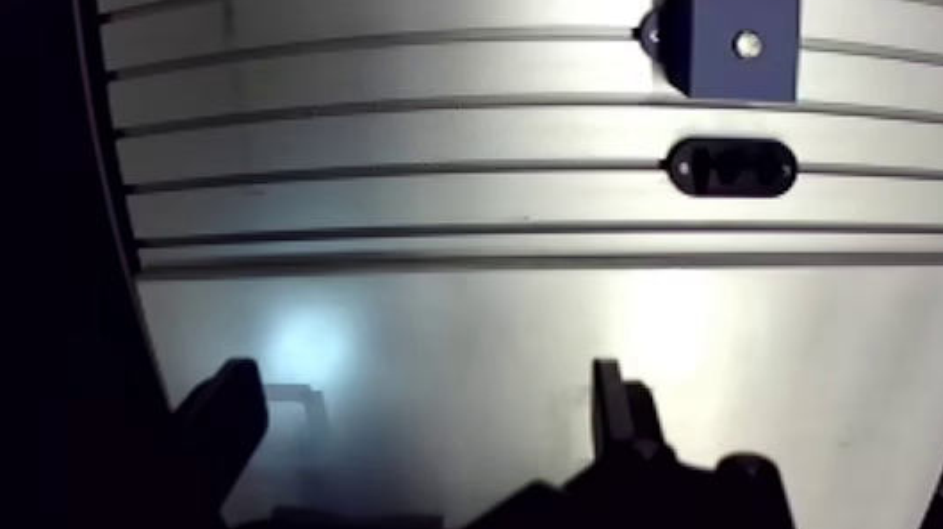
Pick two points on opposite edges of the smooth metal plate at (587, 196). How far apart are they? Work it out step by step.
True size ≈ 3.9 cm
Opposite edges: (570, 173), (570, 223)
Apparent size = 223 - 173 = 50 px
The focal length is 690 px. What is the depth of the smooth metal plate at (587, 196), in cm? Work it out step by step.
Distance from the camera = focal length · true size / apparent size = 690 · 3.9 / 50 = 53.8 cm
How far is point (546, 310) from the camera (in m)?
0.545
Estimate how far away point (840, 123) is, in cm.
49.5
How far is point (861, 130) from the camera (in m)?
0.497
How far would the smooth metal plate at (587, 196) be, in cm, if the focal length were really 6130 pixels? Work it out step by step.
Distance from the camera = focal length · true size / apparent size = 6130 · 3.9 / 50 = 478.1 cm
